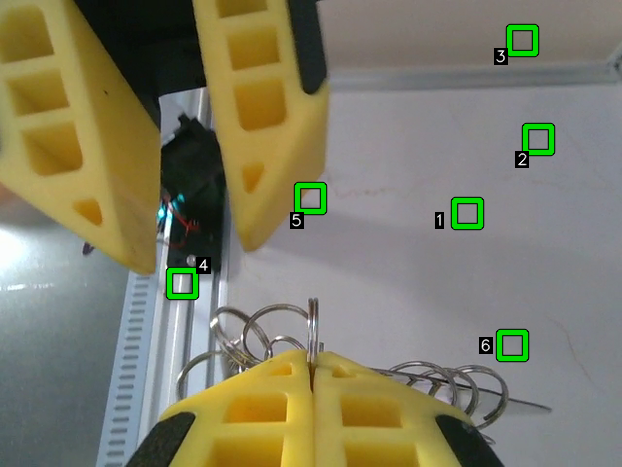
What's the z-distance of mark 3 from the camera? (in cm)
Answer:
68.8 centimetres
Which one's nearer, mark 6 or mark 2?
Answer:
mark 6
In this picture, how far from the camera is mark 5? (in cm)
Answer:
54.3 centimetres
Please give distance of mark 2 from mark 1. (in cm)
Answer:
19.3 centimetres
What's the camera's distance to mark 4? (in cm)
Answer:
48.2 centimetres
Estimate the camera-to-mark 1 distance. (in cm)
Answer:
53.3 centimetres
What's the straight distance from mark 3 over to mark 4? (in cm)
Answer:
71.7 centimetres
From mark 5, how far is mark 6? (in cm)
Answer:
31.5 centimetres
